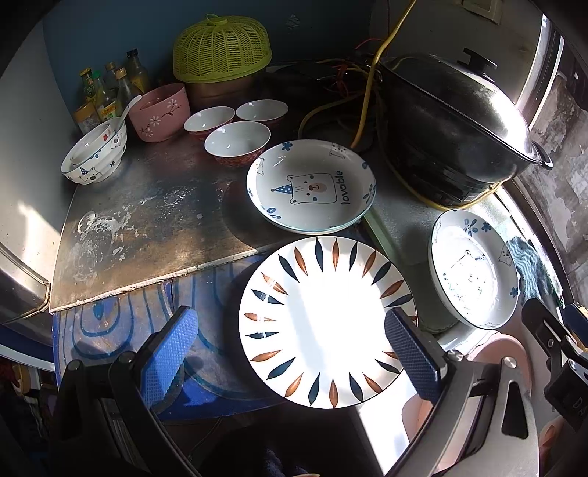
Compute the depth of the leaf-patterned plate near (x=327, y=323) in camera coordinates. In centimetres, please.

Approximately 25.0cm.

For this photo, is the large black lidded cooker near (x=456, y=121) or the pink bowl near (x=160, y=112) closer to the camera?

Pretty sure it's the large black lidded cooker.

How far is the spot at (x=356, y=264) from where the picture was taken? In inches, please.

The spot at (x=356, y=264) sits about 11.0in away.

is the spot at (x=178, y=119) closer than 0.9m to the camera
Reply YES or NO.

YES

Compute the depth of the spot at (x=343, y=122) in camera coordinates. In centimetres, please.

The spot at (x=343, y=122) sits about 43.1cm away.

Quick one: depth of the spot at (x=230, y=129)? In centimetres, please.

The spot at (x=230, y=129) sits about 37.1cm away.

